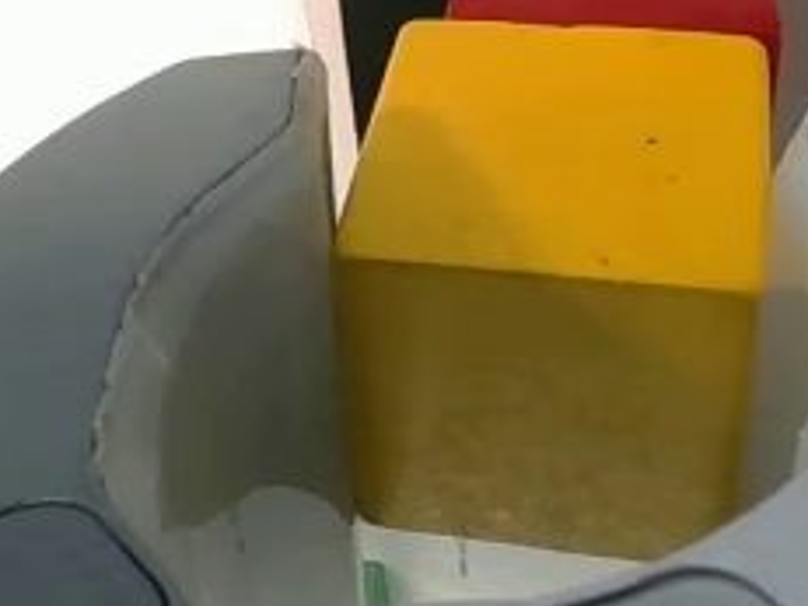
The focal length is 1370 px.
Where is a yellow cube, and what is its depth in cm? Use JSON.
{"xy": [550, 239], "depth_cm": 11.5}
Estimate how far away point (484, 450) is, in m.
0.12
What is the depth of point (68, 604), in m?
0.07
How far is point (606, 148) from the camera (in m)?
0.12
